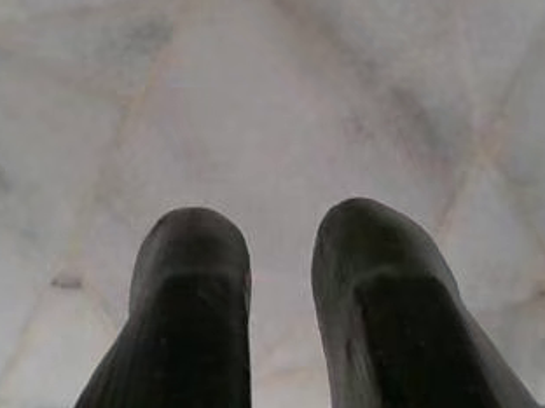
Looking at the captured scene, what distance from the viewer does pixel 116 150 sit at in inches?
25.04

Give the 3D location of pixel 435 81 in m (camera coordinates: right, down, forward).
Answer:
(0.139, -0.106, 0.615)

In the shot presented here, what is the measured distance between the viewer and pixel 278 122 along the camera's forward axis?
0.624 metres

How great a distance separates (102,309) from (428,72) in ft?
1.165

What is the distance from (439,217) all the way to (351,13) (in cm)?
19.2

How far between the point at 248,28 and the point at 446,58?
0.567ft

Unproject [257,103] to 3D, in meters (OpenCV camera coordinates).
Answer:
(-0.014, -0.089, 0.626)

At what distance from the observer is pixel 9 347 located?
639 mm

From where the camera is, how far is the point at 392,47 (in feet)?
2.028

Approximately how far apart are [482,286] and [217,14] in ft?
1.080

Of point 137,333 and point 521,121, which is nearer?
point 137,333

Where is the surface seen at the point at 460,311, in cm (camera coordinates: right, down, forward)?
(1.9, 1.1, 7.2)

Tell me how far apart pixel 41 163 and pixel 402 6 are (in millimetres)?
352

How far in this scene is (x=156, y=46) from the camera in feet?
2.083

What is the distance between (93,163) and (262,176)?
155 millimetres

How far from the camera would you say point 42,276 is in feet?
2.099

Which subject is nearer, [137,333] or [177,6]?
[137,333]

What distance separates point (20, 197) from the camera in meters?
0.645

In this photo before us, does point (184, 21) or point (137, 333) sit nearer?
point (137, 333)

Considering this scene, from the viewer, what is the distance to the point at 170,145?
632 millimetres

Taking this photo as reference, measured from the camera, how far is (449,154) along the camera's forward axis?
2.010ft
